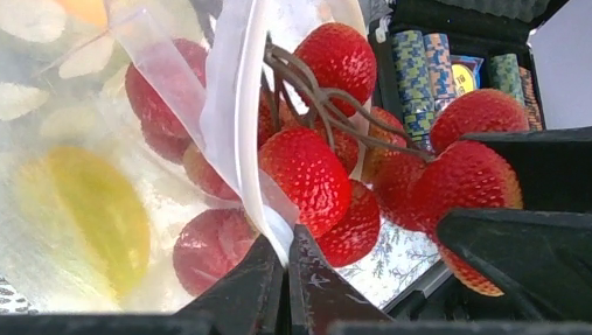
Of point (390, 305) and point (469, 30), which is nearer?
point (390, 305)

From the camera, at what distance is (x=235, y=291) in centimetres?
9.2

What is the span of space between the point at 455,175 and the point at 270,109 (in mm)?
66

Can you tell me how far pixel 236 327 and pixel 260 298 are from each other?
0.59 inches

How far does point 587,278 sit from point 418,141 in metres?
0.342

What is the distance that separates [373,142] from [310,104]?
2.6 centimetres

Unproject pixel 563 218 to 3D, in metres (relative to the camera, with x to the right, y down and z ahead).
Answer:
(0.076, 0.015, 0.142)

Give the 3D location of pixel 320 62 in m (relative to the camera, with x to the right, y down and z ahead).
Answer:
(0.009, -0.038, 0.180)

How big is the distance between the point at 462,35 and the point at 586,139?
426 millimetres

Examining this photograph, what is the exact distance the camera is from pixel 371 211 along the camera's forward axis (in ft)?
0.588

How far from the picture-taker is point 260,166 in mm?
161

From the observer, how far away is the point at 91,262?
306mm

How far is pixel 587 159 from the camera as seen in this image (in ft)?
0.557

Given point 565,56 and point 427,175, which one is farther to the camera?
point 565,56

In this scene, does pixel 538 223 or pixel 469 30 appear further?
pixel 469 30

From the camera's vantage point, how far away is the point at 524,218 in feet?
0.479

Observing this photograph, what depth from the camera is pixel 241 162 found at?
119 millimetres

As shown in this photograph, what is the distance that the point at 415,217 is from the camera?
0.171 meters

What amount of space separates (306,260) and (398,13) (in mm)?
423

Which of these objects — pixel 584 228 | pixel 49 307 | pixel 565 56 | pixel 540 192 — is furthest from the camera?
pixel 565 56

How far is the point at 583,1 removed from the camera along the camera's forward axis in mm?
654

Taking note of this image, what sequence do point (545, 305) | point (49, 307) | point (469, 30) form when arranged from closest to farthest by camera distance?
point (545, 305) → point (49, 307) → point (469, 30)

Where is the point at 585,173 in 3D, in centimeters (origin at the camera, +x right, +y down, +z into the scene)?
(10.0, 0.2, 17.3)
